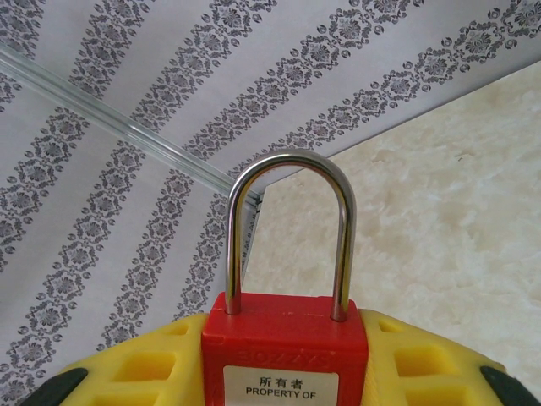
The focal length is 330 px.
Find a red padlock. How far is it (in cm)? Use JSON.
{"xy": [279, 351], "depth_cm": 7.4}
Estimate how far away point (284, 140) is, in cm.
72.9
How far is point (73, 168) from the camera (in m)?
0.690
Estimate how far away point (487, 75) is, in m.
0.497
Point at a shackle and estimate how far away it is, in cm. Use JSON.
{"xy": [305, 158], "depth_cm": 7.2}
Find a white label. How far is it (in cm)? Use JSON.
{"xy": [250, 386], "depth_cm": 7.7}
